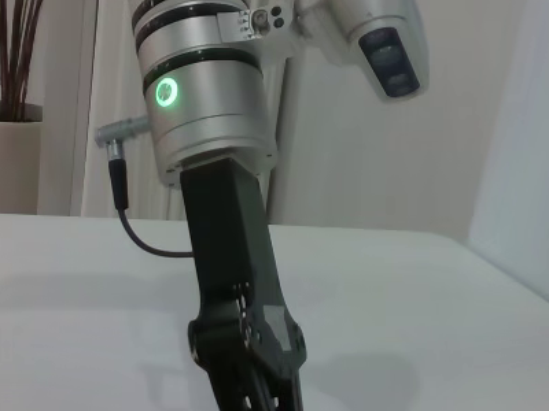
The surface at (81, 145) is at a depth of 69.7 in.
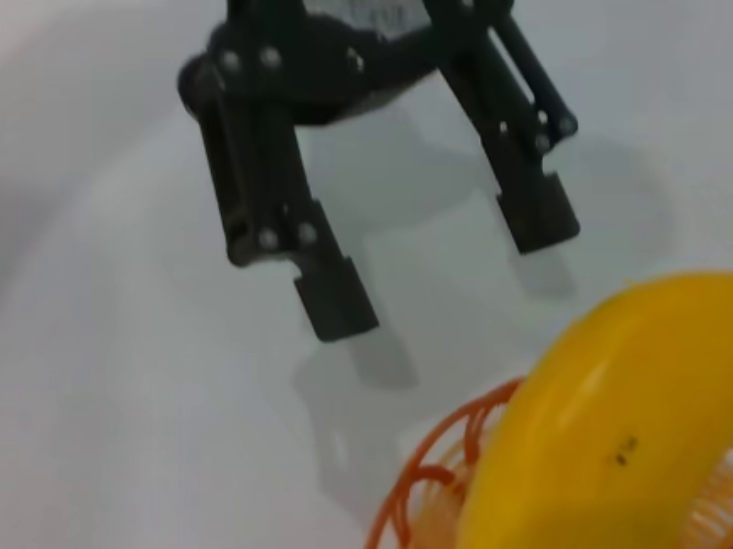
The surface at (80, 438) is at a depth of 11.5 in.
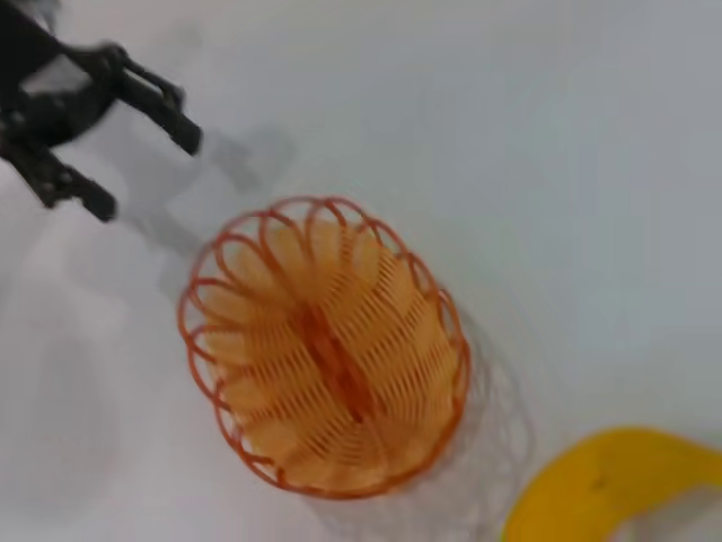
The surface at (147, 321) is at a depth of 16.2 in.
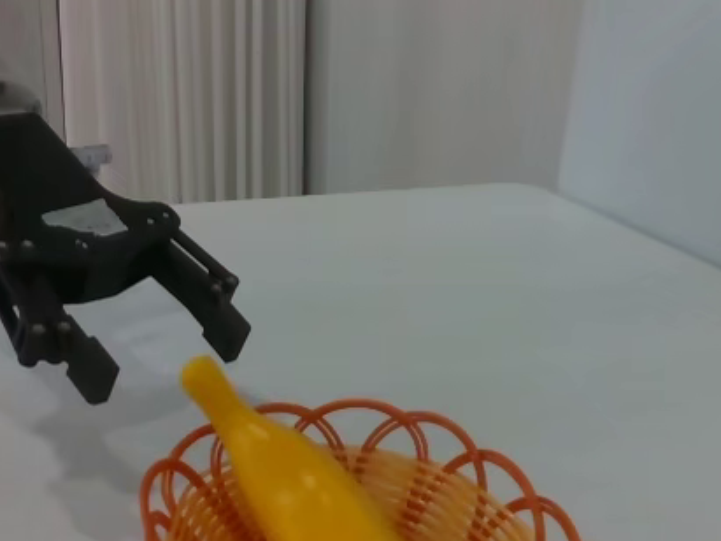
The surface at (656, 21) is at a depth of 30.2 in.
